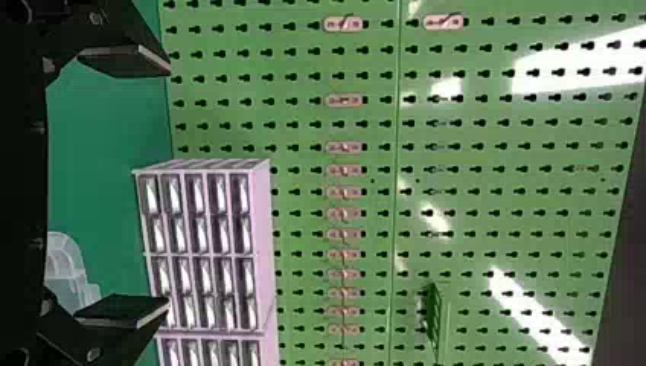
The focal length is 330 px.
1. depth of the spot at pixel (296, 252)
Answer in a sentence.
Measured from the camera, the spot at pixel (296, 252) is 794 mm away.
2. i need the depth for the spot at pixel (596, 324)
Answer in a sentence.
Measured from the camera, the spot at pixel (596, 324) is 776 mm away.
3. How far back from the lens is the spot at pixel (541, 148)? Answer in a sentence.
The spot at pixel (541, 148) sits 697 mm from the camera.
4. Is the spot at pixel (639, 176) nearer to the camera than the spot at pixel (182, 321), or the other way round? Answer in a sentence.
Of the spot at pixel (182, 321) and the spot at pixel (639, 176), the camera is closer to the spot at pixel (182, 321).
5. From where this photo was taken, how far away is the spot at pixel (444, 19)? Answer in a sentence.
The image puts the spot at pixel (444, 19) at a depth of 649 mm.
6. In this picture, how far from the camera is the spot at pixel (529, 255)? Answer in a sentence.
The spot at pixel (529, 255) lies at roughly 758 mm from the camera.
